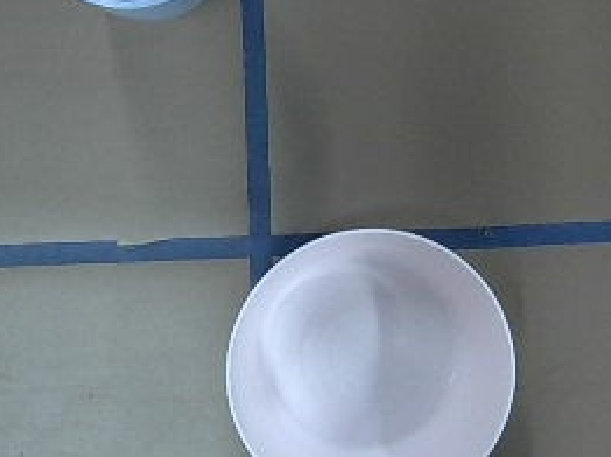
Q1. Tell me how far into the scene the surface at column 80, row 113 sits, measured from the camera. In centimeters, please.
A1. 48 centimeters

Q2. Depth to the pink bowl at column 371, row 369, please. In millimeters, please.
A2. 485 millimeters

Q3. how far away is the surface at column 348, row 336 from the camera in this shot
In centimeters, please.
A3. 48 centimeters

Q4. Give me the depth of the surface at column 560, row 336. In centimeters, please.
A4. 49 centimeters

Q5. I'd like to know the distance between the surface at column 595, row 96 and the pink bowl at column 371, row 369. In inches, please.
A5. 6 inches

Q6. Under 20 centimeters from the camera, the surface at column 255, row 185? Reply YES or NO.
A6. NO

